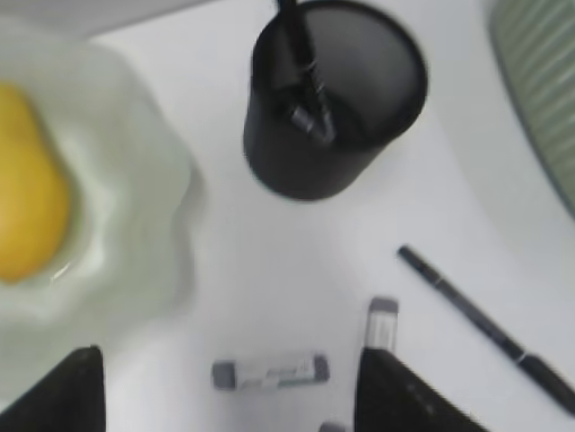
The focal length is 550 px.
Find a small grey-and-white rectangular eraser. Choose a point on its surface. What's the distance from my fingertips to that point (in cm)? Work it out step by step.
Where the fingertips would meet: at (229, 402), depth ≈ 12.0 cm
Small grey-and-white rectangular eraser: at (270, 373), depth ≈ 31.8 cm
Ahead = object depth - fingertip depth = 31.8 - 12.0 = 19.8 cm
Right of the fingertips ≈ 2.8 cm
Down from the fingertips ≈ 4.2 cm
Total distance = √(ahead² + right² + down²) = √(19.8² + 2.8² + 4.2²) = 20.4 cm
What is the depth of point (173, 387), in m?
0.319
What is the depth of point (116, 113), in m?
0.293
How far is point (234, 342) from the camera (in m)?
0.325
